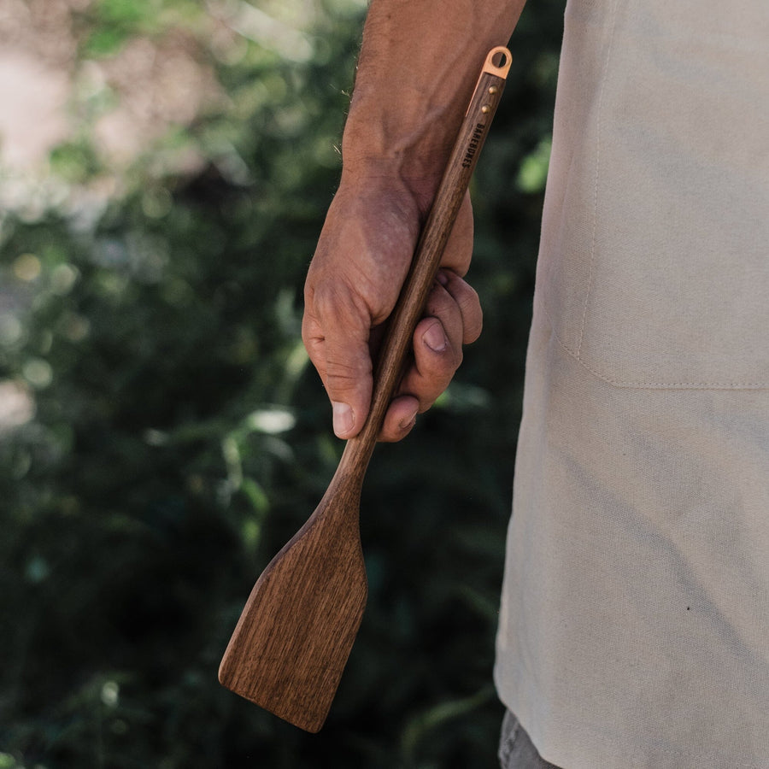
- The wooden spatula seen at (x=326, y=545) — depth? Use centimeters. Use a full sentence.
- Measured from the camera, the wooden spatula seen at (x=326, y=545) is 66cm away.
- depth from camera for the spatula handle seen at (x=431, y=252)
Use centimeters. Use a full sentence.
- The spatula handle seen at (x=431, y=252) is at a depth of 65cm.
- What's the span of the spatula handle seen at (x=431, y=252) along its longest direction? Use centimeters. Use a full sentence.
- Tip to tip, the spatula handle seen at (x=431, y=252) measures about 21cm.
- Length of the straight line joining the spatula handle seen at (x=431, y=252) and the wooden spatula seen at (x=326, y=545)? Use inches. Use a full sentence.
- The Euclidean distance from the spatula handle seen at (x=431, y=252) to the wooden spatula seen at (x=326, y=545) measures 6in.
